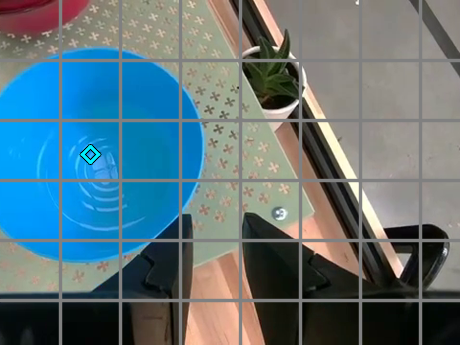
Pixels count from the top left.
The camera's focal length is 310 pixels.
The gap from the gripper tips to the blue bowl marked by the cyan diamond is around 129 millimeters.
